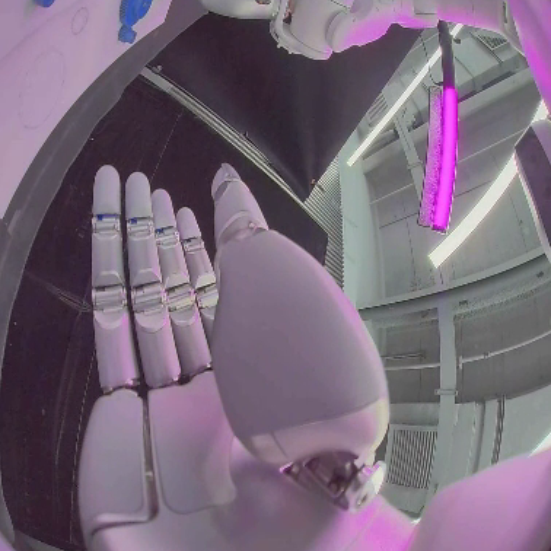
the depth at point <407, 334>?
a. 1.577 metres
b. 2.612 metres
b
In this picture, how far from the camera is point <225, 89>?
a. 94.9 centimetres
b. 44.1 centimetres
a
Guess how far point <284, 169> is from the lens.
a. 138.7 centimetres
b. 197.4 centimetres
a
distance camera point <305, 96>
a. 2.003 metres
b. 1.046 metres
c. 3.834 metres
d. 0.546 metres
b
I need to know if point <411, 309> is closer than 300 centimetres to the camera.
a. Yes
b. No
a
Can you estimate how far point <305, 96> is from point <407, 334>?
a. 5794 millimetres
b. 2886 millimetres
b
